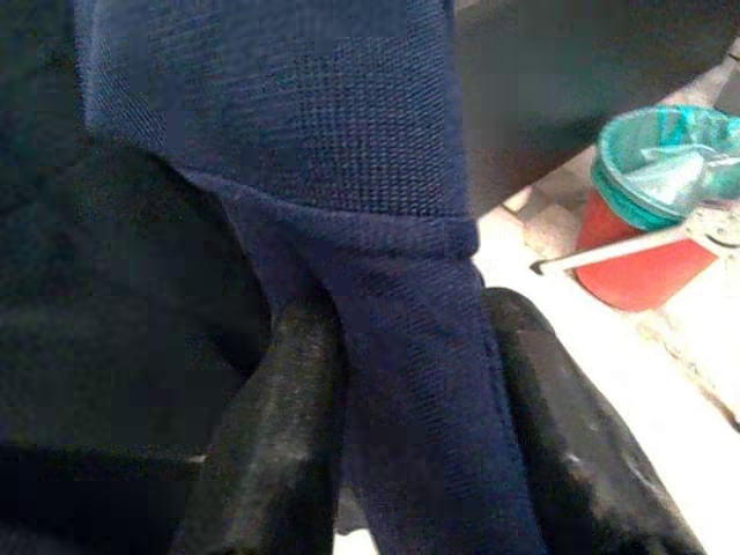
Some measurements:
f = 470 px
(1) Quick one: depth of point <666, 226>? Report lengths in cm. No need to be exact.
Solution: 61 cm
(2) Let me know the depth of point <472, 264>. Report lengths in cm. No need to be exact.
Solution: 7 cm
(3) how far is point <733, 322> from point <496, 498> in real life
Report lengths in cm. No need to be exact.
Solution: 96 cm
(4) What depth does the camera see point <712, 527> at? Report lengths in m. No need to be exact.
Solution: 0.64 m
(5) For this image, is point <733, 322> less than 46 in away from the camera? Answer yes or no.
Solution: yes
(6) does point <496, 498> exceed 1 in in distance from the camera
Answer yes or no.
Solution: yes
